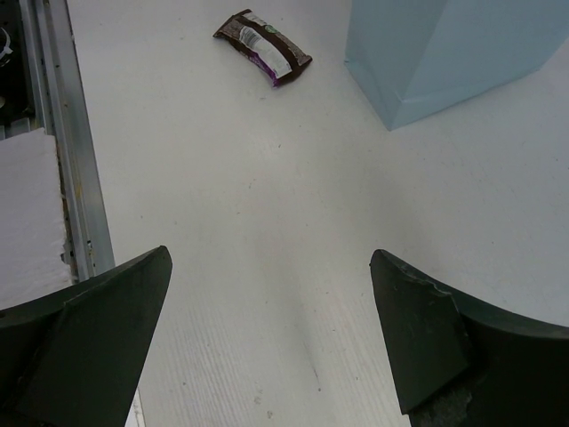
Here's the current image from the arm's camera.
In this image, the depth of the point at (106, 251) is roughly 0.357 m.
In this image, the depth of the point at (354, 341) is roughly 0.318 m.
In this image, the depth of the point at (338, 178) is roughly 0.372 m.
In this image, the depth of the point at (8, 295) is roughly 0.341 m.
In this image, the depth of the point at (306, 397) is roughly 0.304 m.
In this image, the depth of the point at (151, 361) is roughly 0.318 m.
